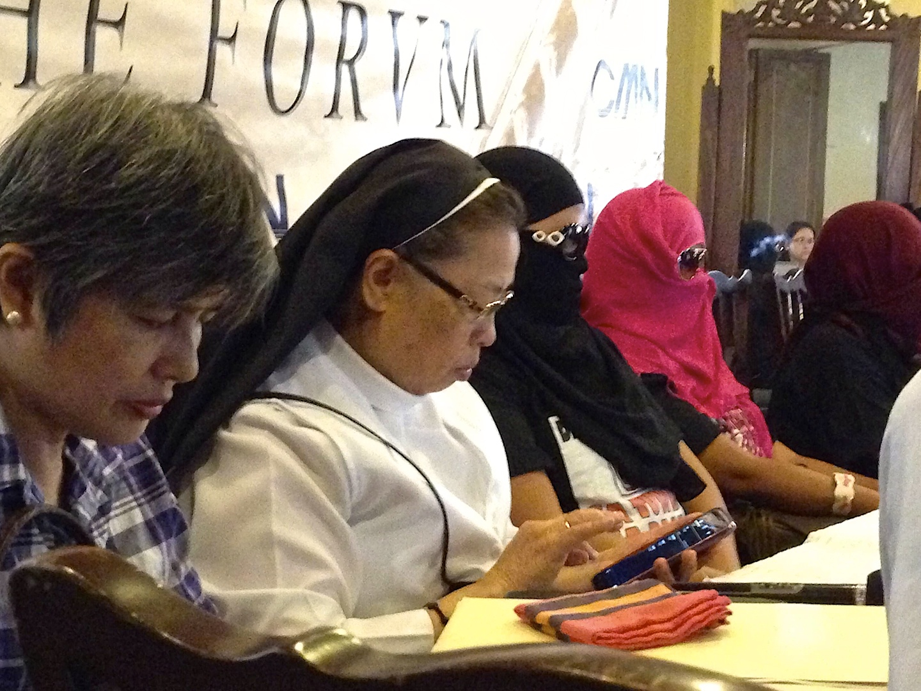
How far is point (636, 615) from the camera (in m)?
1.067
